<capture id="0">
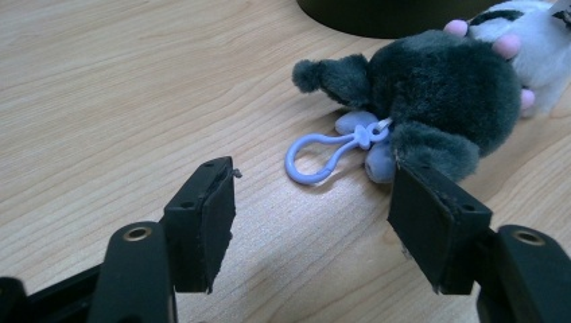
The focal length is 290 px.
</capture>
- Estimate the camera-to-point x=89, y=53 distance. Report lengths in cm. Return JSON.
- {"answer_cm": 22.0}
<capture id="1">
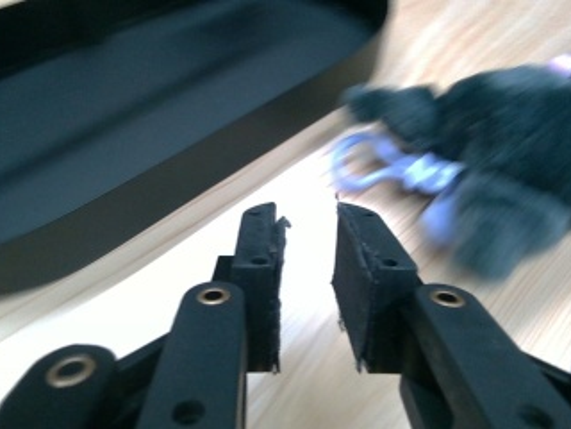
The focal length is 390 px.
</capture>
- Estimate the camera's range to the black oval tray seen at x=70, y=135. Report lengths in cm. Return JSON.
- {"answer_cm": 19.2}
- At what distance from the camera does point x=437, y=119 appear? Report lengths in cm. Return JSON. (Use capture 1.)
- {"answer_cm": 16.3}
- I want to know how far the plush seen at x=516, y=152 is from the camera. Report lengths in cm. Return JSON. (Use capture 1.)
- {"answer_cm": 14.2}
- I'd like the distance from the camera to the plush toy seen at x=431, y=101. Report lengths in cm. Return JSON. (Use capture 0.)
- {"answer_cm": 12.4}
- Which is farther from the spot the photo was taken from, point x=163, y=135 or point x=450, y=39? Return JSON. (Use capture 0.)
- {"answer": "point x=163, y=135"}
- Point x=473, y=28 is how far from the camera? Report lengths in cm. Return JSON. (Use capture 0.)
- {"answer_cm": 13.7}
